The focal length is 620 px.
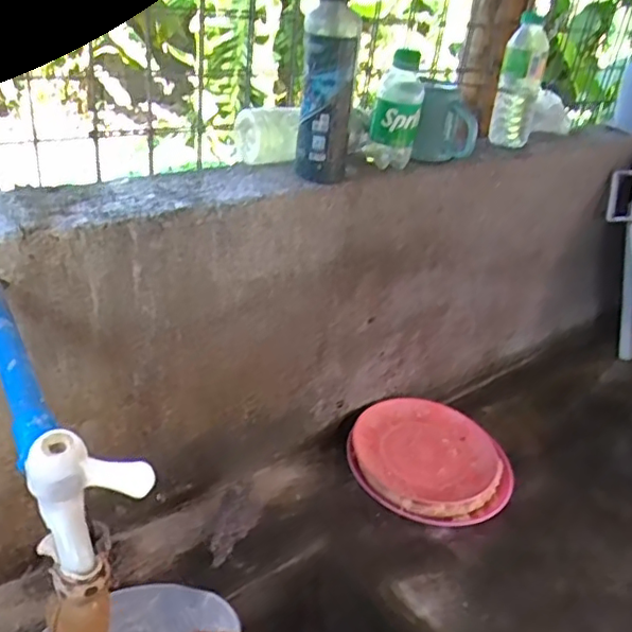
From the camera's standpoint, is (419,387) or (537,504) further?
(419,387)

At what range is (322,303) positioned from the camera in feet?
2.417

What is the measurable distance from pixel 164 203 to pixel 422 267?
0.376 m

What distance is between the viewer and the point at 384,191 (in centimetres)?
69.8

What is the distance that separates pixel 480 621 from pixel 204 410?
380mm

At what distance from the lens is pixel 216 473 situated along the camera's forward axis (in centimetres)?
75.5

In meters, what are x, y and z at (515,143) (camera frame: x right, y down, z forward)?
(0.272, -0.235, 0.845)

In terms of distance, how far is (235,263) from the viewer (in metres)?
0.630

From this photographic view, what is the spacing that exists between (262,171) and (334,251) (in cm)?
12.1

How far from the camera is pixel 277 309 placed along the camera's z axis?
695 mm

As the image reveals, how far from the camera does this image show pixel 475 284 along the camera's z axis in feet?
2.963

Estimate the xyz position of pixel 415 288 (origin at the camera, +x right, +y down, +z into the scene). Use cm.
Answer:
(13.2, -3.6, 82.8)

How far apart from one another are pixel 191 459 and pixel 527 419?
1.713ft

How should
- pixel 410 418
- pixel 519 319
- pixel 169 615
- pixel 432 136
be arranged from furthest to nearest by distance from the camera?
pixel 519 319 > pixel 410 418 > pixel 432 136 > pixel 169 615

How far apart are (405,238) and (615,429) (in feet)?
1.626

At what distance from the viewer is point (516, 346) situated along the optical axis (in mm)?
1058

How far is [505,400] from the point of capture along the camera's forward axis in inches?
38.26

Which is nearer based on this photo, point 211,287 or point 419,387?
point 211,287

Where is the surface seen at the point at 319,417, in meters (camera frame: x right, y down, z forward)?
(0.005, 0.136, 0.835)

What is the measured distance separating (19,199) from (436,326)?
22.83 inches

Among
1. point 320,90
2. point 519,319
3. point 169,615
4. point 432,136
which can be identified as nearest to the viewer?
point 169,615

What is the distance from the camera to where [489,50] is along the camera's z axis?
0.845 m

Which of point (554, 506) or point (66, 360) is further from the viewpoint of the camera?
point (554, 506)
